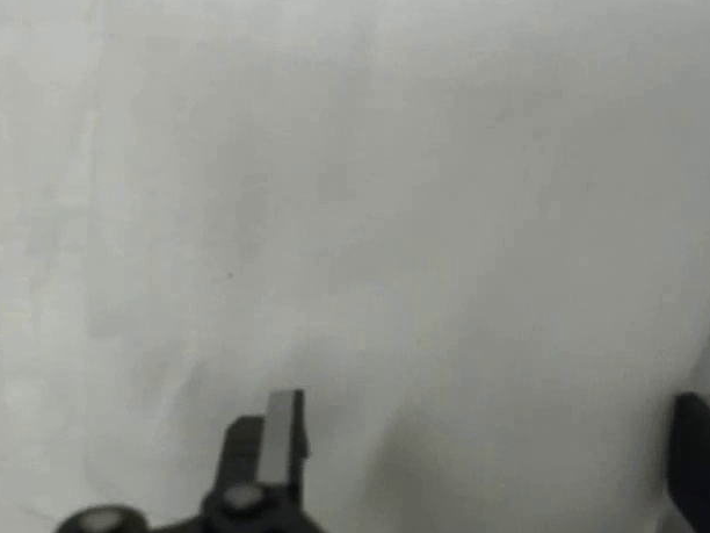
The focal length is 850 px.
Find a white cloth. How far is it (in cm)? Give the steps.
Location: (428, 150)
Edges: (95, 189), (709, 330)
Size in pixels = √((709 - 95)² + (330 - 189)²) = 630 px
True size ≈ 14.0 cm
Depth = focal length × true size / size in pixels = 850 × 14.0 / 630 = 18.9 cm
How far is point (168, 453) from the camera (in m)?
0.214
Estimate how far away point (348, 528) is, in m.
0.197
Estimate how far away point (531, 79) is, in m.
0.163
